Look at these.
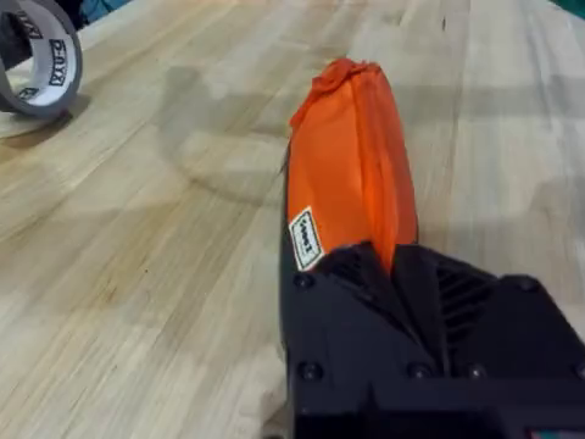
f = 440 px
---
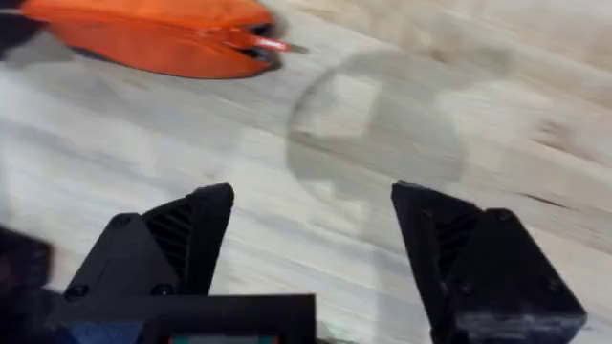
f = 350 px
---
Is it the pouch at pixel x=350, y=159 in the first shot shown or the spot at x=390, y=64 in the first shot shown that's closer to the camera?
the pouch at pixel x=350, y=159 in the first shot shown

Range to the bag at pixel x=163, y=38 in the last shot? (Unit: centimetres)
approx. 30.7 centimetres

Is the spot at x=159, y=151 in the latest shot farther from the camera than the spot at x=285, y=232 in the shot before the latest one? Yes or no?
yes

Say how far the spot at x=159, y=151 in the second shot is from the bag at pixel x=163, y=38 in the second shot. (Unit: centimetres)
approx. 15.8 centimetres

